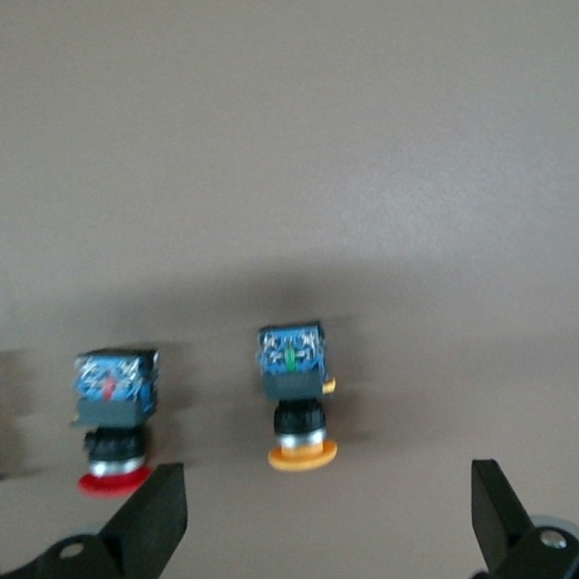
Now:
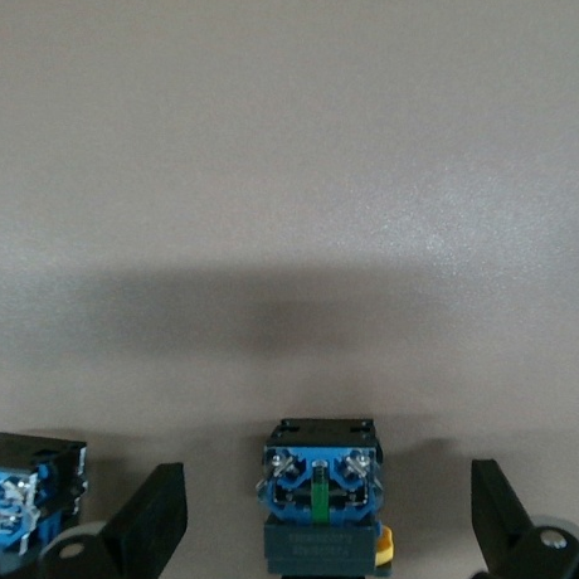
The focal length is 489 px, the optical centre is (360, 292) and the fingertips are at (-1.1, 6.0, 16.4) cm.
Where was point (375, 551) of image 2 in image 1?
[322, 384]
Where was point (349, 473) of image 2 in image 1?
[304, 344]
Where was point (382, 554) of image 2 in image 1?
[326, 386]
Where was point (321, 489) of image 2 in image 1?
[290, 353]
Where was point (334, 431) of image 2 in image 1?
[297, 325]
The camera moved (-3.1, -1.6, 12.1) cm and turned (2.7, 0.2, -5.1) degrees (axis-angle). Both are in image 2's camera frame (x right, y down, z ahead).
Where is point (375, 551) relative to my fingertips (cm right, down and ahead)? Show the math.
In image 1: (322, 384)
Lens distortion: small
With the camera's turn undone = (322, 384) rotated by (-2.7, -0.2, 5.1) degrees = (311, 404)
Parallax in y = 404 − 551 = -147 px
Pixels from centre = 404 − 292 = 112 px
Depth = (focal length × move down − pixels from centre × move ahead) ÷ parallax = (489 × (-1.6) − 112 × 12.1) ÷ (-147) = (-782.4 − 1355.2) ÷ (-147) = -2137.6 ÷ (-147) = 14.5 cm
Right of the camera = (x − centre x) × depth ÷ focal length = (375 − 360) × 14.5 ÷ 489 = 0.4 cm
Down from the camera = (y − centre y) × depth ÷ focal length = (551 − 292) × 14.5 ÷ 489 = 7.7 cm
Offset = (right, down, depth) − fingertips = (0.4, 7.7, 14.5) − (-1.1, 6.0, 16.4) = (1.5, 1.7, -1.9) cm
Between the fingers? maybe
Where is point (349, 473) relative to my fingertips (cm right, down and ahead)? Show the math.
In image 1: (304, 344)
Lens distortion: small
With the camera's turn undone = (304, 344) rotated by (-2.7, -0.2, 5.1) degrees = (296, 362)
Parallax in y = 362 − 473 = -111 px
Pixels from centre = 362 − 292 = 70 px
Depth = (focal length × move down − pixels from centre × move ahead) ÷ parallax = (489 × (-1.6) − 70 × 12.1) ÷ (-111) = (-782.4 − 847) ÷ (-111) = -1629.4 ÷ (-111) = 14.7 cm
Right of the camera = (x − centre x) × depth ÷ focal length = (349 − 360) × 14.7 ÷ 489 = -0.3 cm
Down from the camera = (y − centre y) × depth ÷ focal length = (473 − 292) × 14.7 ÷ 489 = 5.4 cm
Offset = (right, down, depth) − fingertips = (-0.3, 5.4, 14.7) − (-1.1, 6.0, 16.4) = (0.8, -0.6, -1.7) cm
Between the fingers? yes
